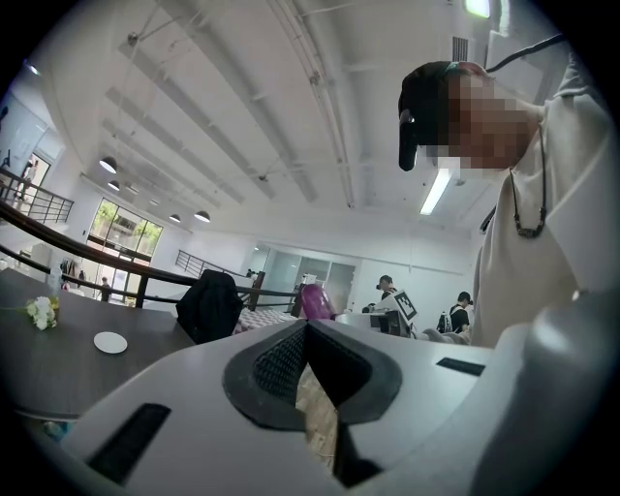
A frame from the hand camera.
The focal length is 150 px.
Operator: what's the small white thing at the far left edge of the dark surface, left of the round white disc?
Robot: White flowers
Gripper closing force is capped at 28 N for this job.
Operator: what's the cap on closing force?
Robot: The closing force is capped at 28 N.
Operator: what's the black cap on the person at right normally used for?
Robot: Covering the head and shading the eyes
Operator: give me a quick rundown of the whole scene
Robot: Wide fisheye view of a bright indoor space with a high white beamed ceiling, hanging lamps and dark railings. A person in a cap and light top leans in close on the right, with a couple of people further back. A dark table is on the left, and pale gripper hardware with a dark opening fills the foreground.
Operator: Compared with the point at <312, 301>, is the surface at <331, 248> farther from the camera?
Robot: yes
